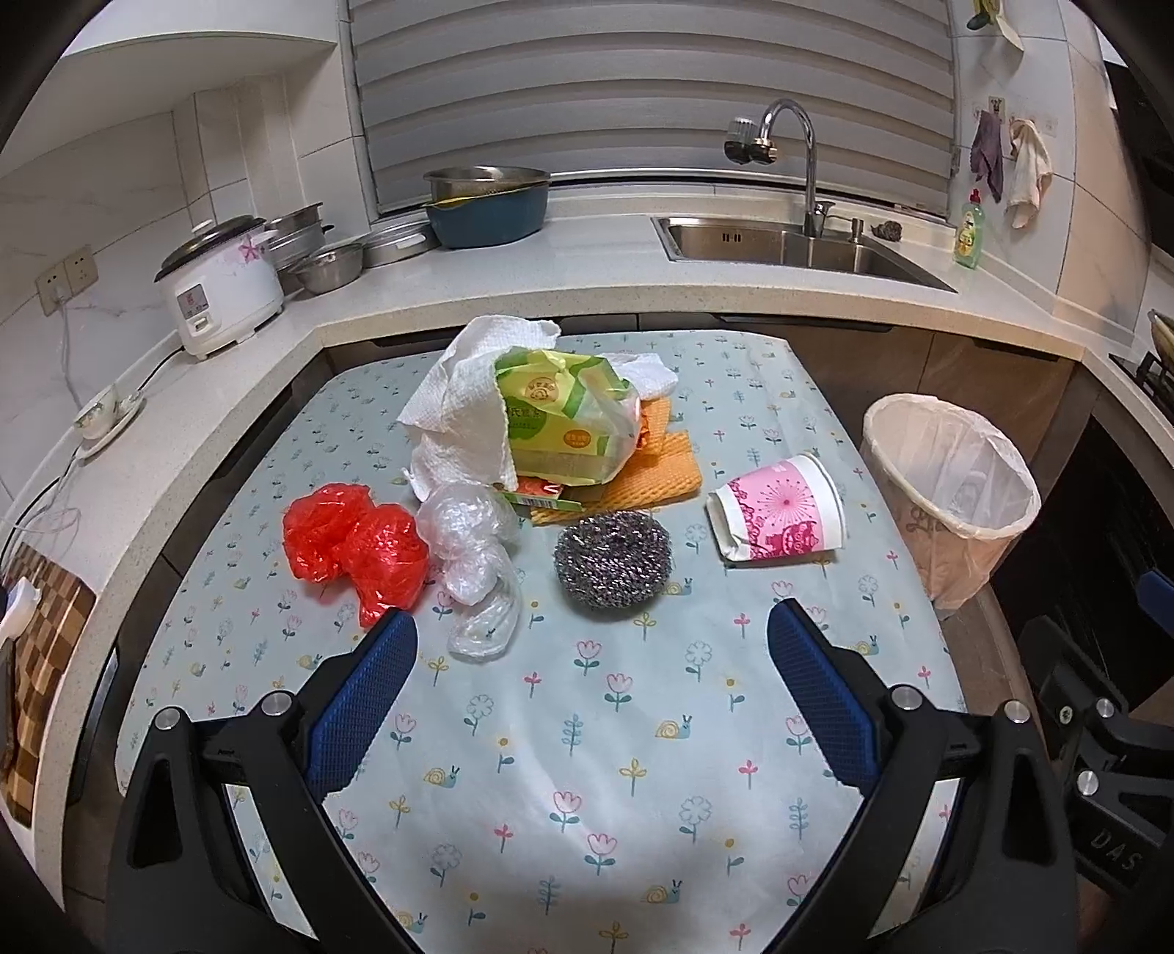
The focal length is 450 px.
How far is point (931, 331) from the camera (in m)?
0.562
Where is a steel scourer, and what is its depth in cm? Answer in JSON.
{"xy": [613, 560], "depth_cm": 26.8}
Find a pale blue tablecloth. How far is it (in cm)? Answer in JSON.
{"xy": [588, 734], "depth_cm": 22.6}
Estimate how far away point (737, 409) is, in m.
0.444
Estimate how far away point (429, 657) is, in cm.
26.9
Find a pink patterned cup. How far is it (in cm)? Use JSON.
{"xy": [782, 517], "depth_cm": 29.0}
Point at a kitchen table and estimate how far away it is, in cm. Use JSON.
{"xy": [588, 771], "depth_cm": 20.9}
